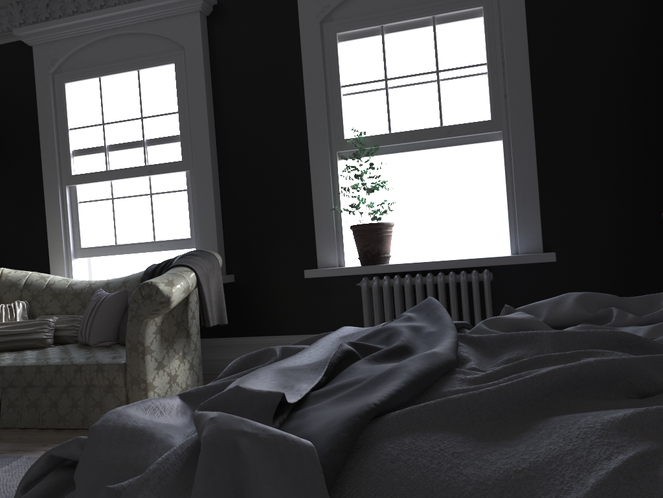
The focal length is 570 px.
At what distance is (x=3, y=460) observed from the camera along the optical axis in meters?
3.23

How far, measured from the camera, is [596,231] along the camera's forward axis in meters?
4.50

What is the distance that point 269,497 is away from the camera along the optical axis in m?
0.81

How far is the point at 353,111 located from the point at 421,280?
5.11 feet

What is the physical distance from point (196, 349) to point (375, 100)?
8.24ft

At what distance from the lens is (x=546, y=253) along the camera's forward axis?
4.33 m

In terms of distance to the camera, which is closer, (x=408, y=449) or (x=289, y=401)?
(x=408, y=449)

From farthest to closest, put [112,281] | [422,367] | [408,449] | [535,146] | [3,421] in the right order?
[112,281] → [535,146] → [3,421] → [422,367] → [408,449]

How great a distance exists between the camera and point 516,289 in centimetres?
467

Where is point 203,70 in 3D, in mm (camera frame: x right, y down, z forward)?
(-1159, -1721, 5204)

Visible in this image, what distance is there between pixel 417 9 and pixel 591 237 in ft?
7.58

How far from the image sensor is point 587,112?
4494mm

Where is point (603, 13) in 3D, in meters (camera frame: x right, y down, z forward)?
(2.10, -1.91, 4.44)

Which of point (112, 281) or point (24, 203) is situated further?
point (24, 203)

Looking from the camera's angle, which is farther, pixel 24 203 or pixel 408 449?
pixel 24 203

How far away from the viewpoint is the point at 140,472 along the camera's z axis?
3.19 feet

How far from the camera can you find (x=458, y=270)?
15.7ft

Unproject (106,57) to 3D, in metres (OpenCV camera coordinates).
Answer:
(-2.17, -1.95, 5.52)

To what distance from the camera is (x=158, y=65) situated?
536 cm

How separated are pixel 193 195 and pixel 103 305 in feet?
4.42

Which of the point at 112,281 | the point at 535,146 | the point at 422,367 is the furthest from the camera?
the point at 112,281

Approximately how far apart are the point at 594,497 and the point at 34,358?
4.16 m

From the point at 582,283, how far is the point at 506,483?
160 inches
